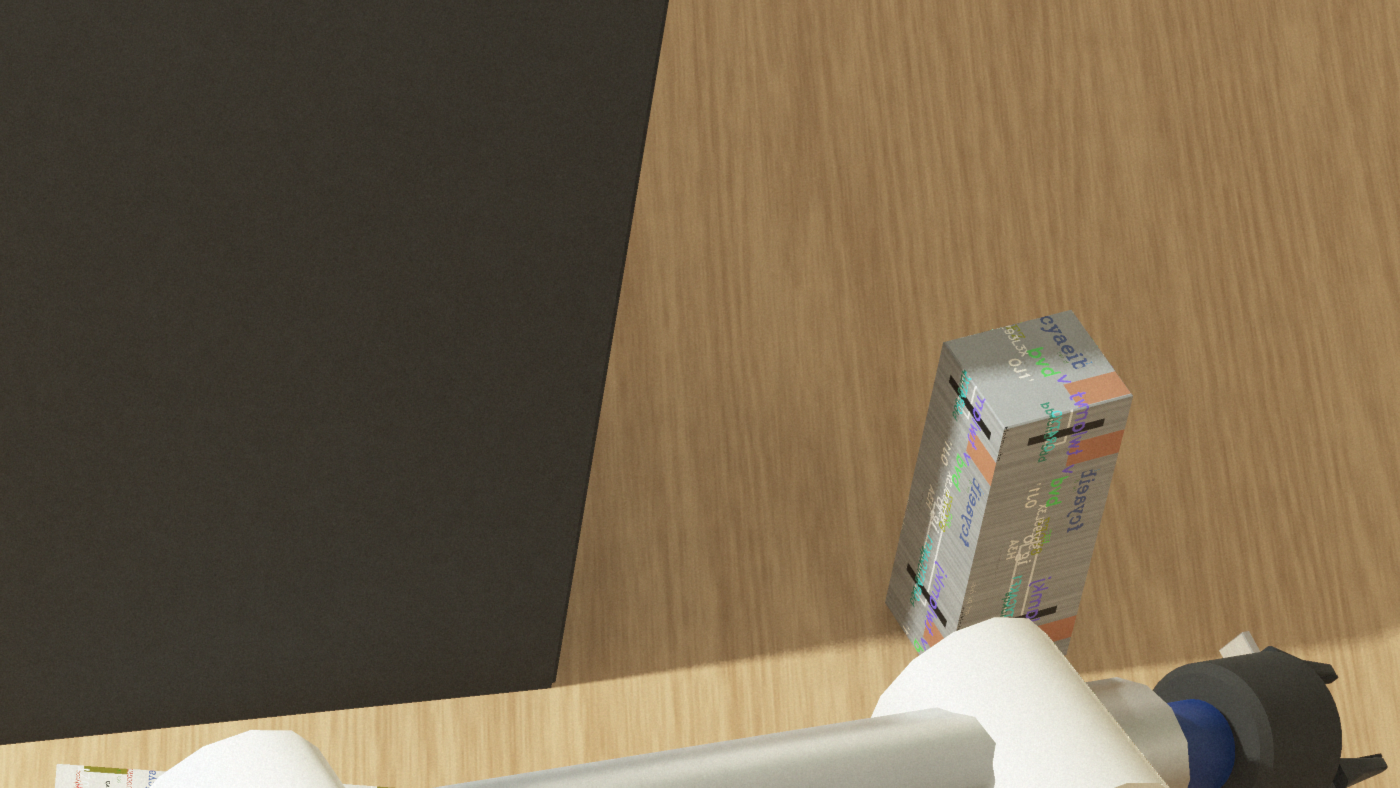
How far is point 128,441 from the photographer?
2624 millimetres

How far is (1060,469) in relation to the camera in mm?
2772

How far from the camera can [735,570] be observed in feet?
9.513

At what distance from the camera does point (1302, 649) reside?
9.554 ft

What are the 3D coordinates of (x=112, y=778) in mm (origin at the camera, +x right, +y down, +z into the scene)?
(-284, 186, 2746)

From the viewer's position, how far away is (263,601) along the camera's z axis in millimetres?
2726

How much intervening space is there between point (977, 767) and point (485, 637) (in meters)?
0.510

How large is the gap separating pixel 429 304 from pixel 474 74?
0.141 m

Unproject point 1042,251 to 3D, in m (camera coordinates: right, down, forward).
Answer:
(0.187, -0.078, 3.101)

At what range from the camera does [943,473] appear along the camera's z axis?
2.800 m

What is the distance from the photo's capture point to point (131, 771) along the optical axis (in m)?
2.750

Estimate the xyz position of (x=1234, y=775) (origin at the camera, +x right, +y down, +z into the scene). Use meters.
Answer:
(0.231, 0.165, 2.456)

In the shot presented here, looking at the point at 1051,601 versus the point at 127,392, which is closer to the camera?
the point at 127,392

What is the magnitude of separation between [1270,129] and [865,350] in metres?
0.315

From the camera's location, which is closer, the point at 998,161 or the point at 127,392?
the point at 127,392

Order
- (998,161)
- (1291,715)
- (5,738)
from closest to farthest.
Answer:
(1291,715), (5,738), (998,161)

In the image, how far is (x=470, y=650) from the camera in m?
2.789

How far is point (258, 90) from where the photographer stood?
2.487 m

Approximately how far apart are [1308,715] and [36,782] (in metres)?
0.645

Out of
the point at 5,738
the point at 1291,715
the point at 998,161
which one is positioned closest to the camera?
the point at 1291,715

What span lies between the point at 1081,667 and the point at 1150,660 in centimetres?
3.7

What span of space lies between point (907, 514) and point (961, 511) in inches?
2.43
